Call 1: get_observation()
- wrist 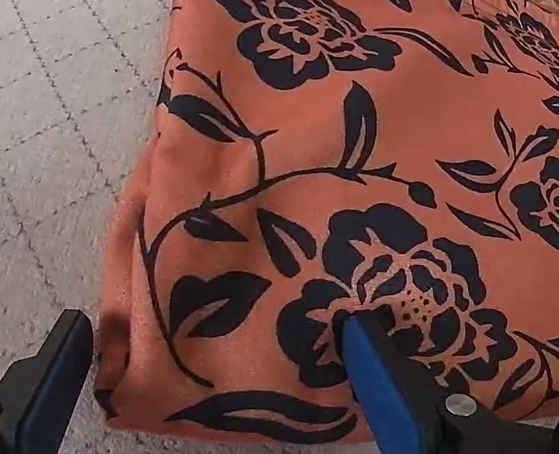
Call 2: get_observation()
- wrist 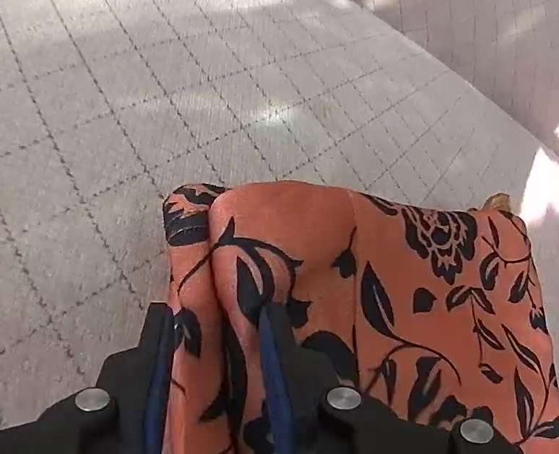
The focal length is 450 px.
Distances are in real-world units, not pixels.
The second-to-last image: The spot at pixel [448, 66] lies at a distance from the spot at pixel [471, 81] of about 14 mm.
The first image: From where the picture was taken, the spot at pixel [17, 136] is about 147 mm away.
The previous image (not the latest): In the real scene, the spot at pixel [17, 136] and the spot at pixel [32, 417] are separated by 120 mm, point to point.
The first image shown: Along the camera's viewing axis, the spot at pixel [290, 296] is 122 mm out.
